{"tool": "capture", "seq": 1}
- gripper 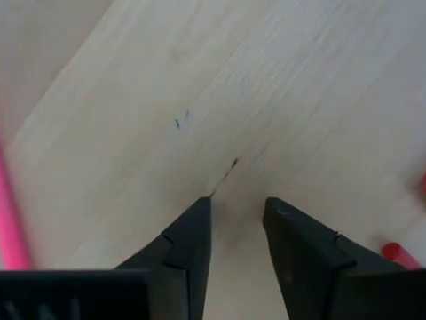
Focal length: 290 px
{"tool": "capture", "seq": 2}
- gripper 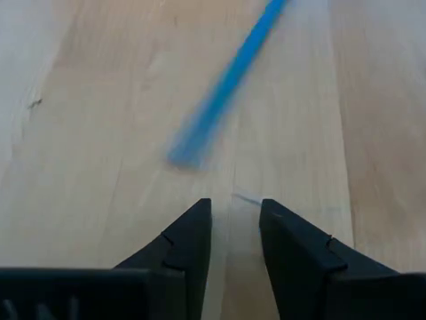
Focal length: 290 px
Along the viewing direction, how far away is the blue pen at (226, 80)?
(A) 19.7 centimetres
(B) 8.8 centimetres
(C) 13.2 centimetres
C

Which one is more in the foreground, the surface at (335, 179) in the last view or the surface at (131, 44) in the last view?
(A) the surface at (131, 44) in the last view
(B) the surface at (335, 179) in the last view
B

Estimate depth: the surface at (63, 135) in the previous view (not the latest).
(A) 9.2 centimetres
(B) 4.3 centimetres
A

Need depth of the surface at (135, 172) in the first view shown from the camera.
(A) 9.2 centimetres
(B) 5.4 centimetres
A

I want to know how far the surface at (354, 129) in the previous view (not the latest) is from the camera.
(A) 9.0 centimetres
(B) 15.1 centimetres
A

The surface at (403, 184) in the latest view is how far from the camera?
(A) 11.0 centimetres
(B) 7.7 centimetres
A

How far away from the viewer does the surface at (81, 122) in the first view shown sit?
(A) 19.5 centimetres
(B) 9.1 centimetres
B

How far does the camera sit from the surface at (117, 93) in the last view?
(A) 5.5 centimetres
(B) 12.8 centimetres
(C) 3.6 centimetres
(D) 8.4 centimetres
B

